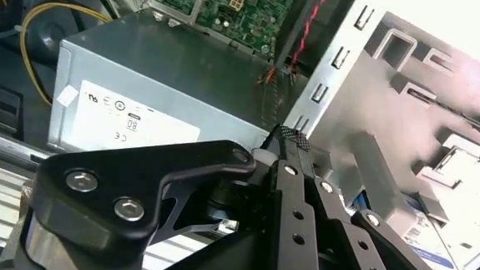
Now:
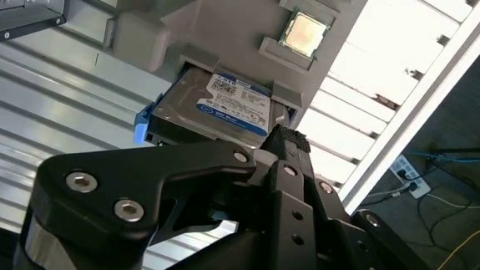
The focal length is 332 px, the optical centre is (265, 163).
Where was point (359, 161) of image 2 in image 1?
[470, 246]
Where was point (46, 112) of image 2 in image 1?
hidden
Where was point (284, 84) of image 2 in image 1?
[426, 194]
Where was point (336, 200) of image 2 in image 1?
on the gripper
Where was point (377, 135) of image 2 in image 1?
out of view
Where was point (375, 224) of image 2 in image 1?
on the gripper
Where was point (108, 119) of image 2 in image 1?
hidden
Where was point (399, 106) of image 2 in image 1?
out of view
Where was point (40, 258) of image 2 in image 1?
on the gripper
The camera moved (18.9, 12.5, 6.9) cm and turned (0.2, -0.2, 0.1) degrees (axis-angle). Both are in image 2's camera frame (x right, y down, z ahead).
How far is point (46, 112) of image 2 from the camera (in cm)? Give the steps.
Same point in image 1: hidden, so can't triangulate
Depth by eye: about 39.1 cm
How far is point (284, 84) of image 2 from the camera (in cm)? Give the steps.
Same point in image 1: (426, 194)
Lens distortion: small
Corrected for the turn = (426, 194) rotated by (-0.2, 0.2, -0.1) degrees = (428, 195)
Disparity in x = 428 - 284 = 144 px
Pixels from centre = 428 - 265 = 163 px
Depth = (focal length * move right - pixels from centre * move ahead) / disparity = (332 * 18.9 - 163 * 6.9) / 144 = (6274.8 - 1124.7) / 144 = 5150.1 / 144 = 35.8 cm
